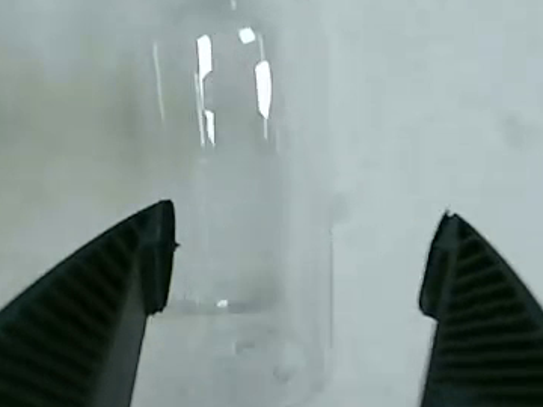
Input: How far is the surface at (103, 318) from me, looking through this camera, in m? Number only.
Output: 0.105
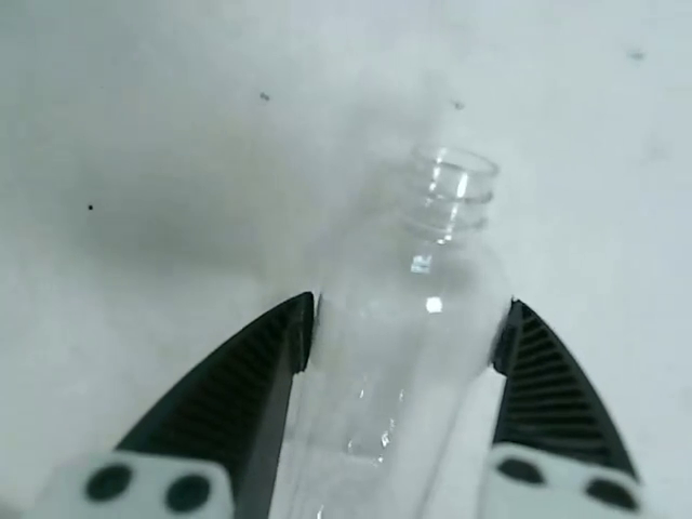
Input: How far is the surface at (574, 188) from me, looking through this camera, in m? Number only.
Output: 0.133
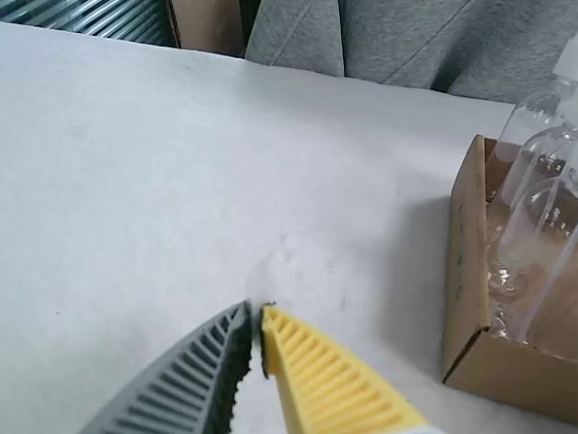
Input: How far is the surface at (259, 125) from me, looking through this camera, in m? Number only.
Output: 0.446
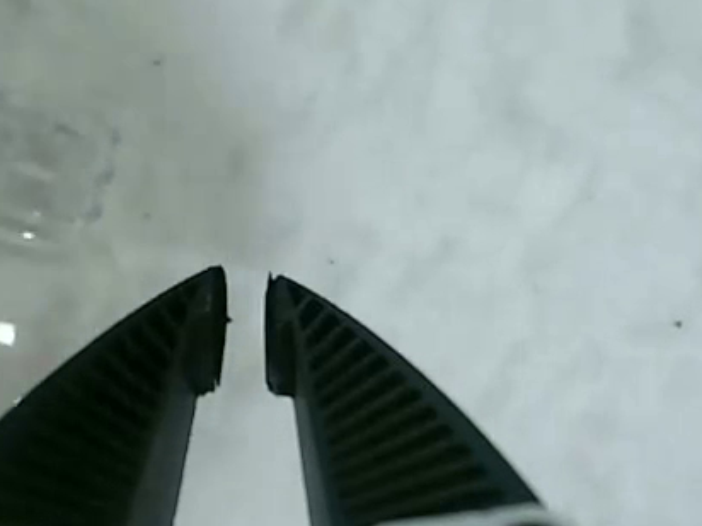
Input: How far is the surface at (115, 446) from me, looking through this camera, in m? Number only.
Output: 0.089
